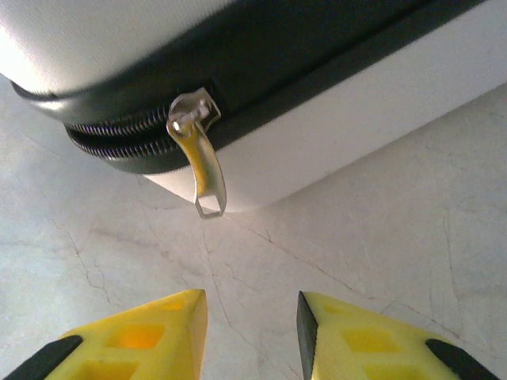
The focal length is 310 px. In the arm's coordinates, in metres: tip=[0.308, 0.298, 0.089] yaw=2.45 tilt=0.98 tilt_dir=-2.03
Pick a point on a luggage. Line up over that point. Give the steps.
Luggage: pixel (96, 40)
Where the gripper would land: (301, 325)
Offset right in the image ≈ -0.022 m
Offset up in the image ≈ 0.057 m
Image right, in the arm's axes = (cos(yaw), sin(yaw)) = (cos(2.45), sin(2.45)) = (-0.770, 0.638)
Image up, in the arm's axes = (-sin(yaw), cos(yaw)) = (-0.638, -0.770)
Move = offset right × image right + offset up × image up = -0.022 × (-0.770, 0.638) + 0.057 × (-0.638, -0.770) = (-0.019, -0.058) m
New position = tip + move = (0.308, 0.298) + (-0.019, -0.058) = (0.289, 0.240) m
Length of the move = √((-0.019)² + (-0.058)²) = 0.061 m
Lined up to begin with (within 0.02 m)? 0.061 ≥ 0.02, so no
